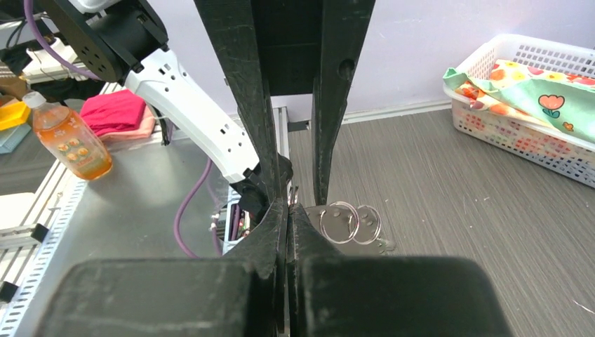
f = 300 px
Depth estimate for the surface at (278, 60), please. I need it in cm. Number only.
16.6
Guess how far the surface at (536, 187) is from the lens. I need it in cm. Number only.
51.7
How far away does the surface at (450, 34) sit from the point where this was shot (cm)? Number only.
63.6
what depth is the surface at (177, 227) at
I need it in cm. Number only.
56.8
Quick sanity check: the surface at (397, 235) more than 27 centimetres out from the camera? Yes or no?
Yes.
distance from the surface at (29, 217) to the surface at (177, 227) (cm)? Number only.
35.6
From where this photo was taken, how far away is the surface at (368, 87) (cm)? Number only.
72.8
Measure how far the surface at (397, 235) and the surface at (368, 87) are from each other. I need it in cm. Number only.
38.5
